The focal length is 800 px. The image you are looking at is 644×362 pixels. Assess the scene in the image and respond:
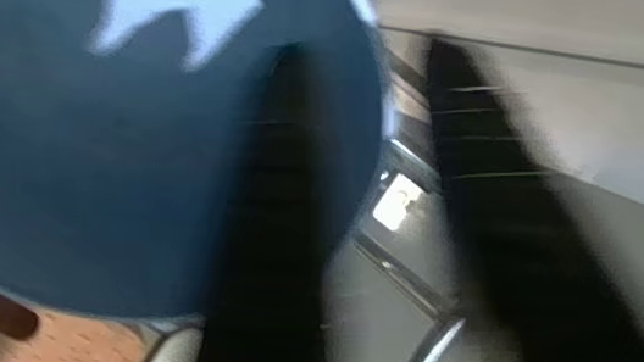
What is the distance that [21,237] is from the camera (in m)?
0.179

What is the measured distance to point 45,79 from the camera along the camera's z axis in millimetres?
182

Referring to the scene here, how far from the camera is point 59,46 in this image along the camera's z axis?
7.07 inches

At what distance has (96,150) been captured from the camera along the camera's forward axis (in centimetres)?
18.9

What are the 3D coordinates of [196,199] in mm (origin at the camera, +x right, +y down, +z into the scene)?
(-30, 4, 187)

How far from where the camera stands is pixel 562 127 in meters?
0.547

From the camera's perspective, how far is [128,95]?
18.7 cm

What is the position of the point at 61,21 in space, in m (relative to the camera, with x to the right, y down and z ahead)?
(-0.060, -0.037, 0.177)

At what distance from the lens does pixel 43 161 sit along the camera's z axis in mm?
185

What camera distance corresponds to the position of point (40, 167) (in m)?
0.185

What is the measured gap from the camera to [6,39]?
175 mm
